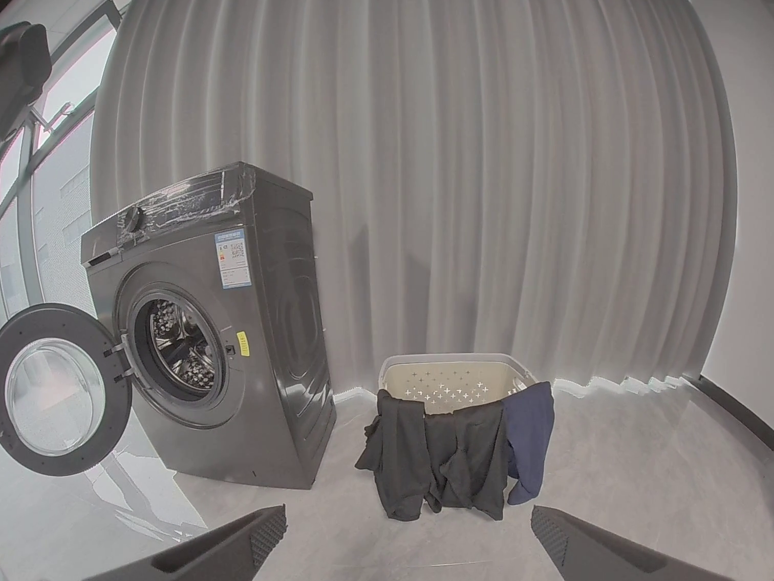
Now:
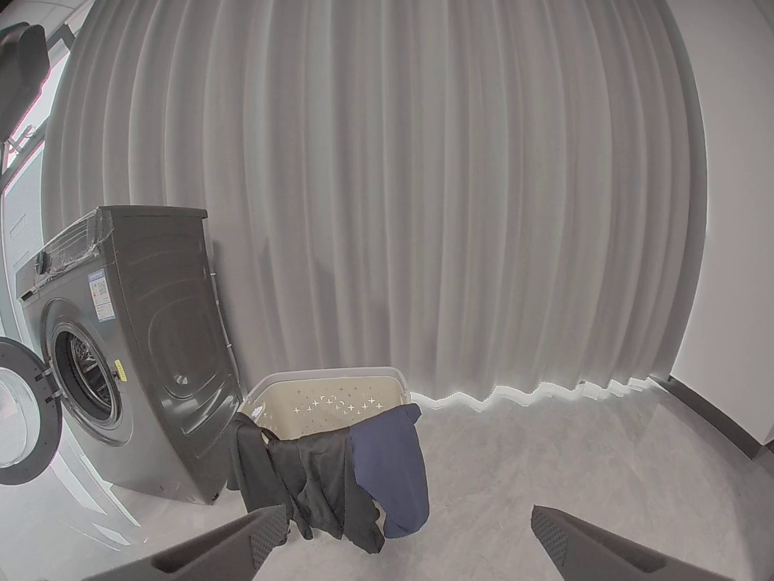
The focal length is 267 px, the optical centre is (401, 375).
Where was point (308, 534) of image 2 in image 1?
[435, 506]
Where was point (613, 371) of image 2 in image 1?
[654, 368]
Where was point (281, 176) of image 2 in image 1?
[381, 169]
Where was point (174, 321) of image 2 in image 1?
[292, 298]
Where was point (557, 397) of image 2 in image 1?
[607, 391]
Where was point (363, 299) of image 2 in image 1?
[450, 293]
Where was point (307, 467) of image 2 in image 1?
[461, 438]
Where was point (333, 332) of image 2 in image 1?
[419, 323]
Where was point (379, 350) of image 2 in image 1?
[461, 342]
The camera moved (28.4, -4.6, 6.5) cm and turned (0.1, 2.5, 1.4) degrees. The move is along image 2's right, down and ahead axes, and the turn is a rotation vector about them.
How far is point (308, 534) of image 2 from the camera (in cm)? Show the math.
Match in image 1: (435, 506)
Lens distortion: too large to triangulate
Depth by eye ≈ 53.8 cm
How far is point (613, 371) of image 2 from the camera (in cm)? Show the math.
Match in image 1: (654, 368)
Lens distortion: too large to triangulate
Depth by eye ≈ 112.4 cm
